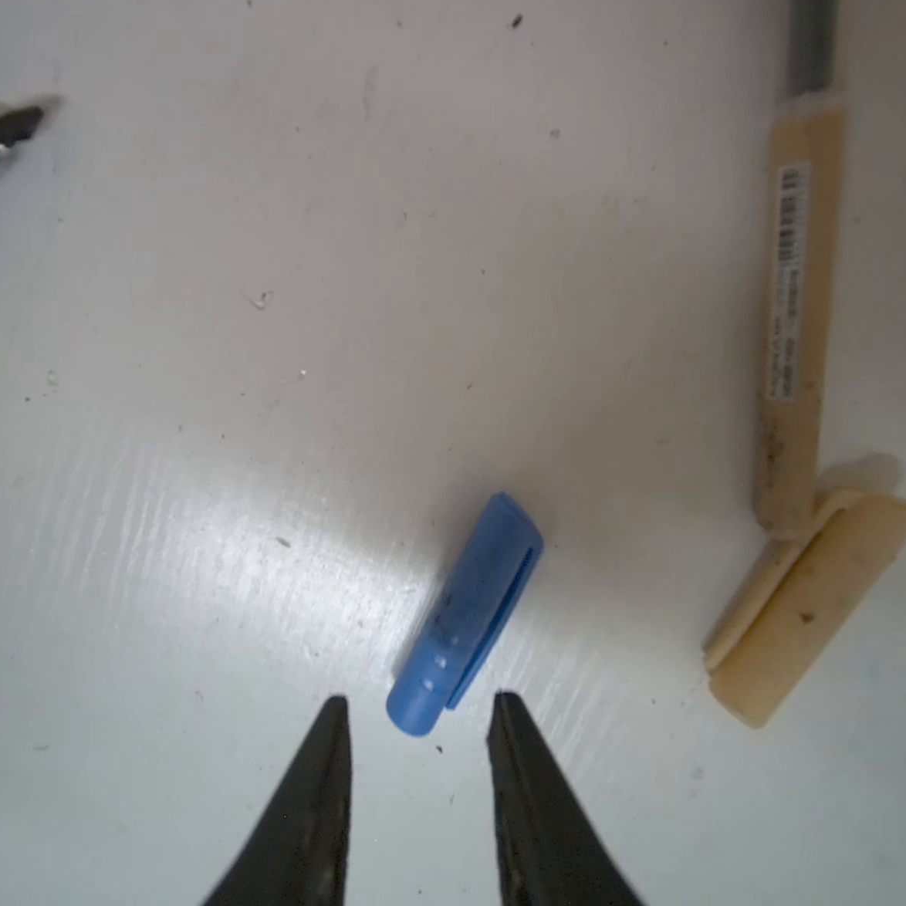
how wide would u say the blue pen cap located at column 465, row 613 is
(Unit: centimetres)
The blue pen cap located at column 465, row 613: about 1.8 cm.
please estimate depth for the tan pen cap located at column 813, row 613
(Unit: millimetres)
I'd say 113 mm.
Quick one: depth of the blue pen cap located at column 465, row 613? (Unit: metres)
It's 0.119 m away.
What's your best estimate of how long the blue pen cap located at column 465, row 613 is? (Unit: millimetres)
around 59 mm
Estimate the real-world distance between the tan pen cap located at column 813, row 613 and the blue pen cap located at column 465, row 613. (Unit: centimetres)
About 7.5 cm, straight-line.
